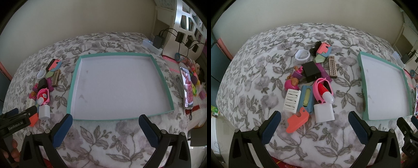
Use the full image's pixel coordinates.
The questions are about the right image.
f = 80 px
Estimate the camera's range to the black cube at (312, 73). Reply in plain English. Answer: It's roughly 0.21 metres from the lens.
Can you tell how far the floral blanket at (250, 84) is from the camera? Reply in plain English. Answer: 0.24 metres from the camera.
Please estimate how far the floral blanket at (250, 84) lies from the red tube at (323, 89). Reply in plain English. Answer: Looks like 0.29 metres.
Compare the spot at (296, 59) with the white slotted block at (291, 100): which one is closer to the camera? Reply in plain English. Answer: Closer: the white slotted block at (291, 100)
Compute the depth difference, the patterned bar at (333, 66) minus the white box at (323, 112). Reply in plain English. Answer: Something like 0.06 metres.
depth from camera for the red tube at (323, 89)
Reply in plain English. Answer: That's 0.18 metres.
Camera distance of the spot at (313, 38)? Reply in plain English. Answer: The camera is 0.31 metres from the spot at (313, 38).
